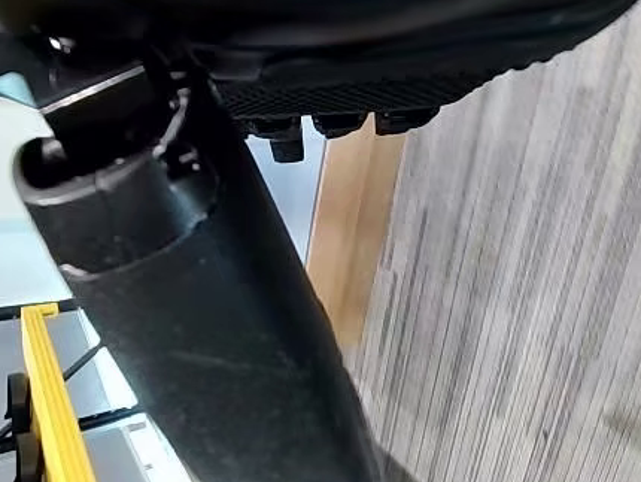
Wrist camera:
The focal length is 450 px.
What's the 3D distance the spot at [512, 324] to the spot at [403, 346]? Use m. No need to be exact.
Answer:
About 0.25 m.
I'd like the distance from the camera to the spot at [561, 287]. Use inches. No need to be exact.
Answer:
About 28 in.
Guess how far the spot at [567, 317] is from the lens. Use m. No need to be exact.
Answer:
About 0.70 m.
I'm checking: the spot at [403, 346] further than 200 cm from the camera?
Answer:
No.
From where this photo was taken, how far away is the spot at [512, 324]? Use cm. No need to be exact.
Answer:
About 77 cm.
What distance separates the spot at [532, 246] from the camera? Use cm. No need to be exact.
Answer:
About 73 cm.
